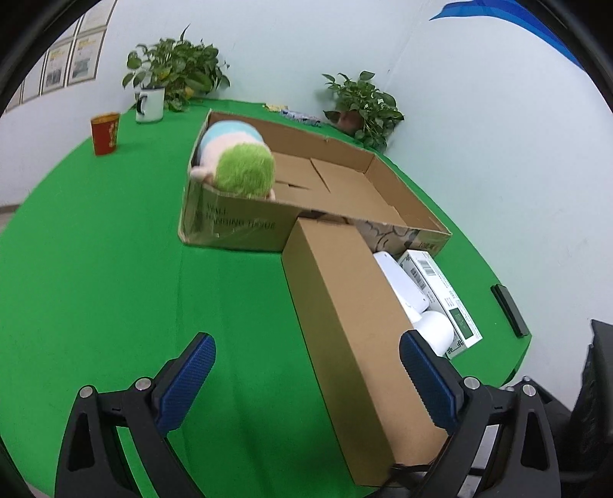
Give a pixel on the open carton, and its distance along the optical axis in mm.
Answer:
[383, 184], 648 mm

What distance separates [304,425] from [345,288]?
145 mm

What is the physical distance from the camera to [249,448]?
0.159 meters

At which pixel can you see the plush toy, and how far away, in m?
(240,161), 0.240 m

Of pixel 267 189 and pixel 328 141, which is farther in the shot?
pixel 328 141

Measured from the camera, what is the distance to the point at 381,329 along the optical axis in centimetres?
20.9

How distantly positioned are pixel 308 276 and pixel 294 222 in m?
0.085

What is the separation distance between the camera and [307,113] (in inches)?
50.14

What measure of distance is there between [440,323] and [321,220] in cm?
21.5

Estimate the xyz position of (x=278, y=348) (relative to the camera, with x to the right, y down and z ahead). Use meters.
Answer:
(-0.029, 0.090, 0.242)

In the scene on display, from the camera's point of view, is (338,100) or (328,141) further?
(338,100)

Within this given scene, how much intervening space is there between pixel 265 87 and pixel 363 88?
0.574m

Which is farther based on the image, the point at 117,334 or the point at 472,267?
the point at 472,267

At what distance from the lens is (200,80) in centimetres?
76.5

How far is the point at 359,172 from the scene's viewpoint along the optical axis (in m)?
0.719

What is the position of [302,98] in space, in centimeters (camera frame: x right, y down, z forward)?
(-2.3, -100.6, 119.2)

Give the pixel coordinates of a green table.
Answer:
(96, 268)

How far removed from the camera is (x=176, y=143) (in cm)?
49.8

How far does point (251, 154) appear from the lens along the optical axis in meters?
0.243

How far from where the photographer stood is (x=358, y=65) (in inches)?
41.45
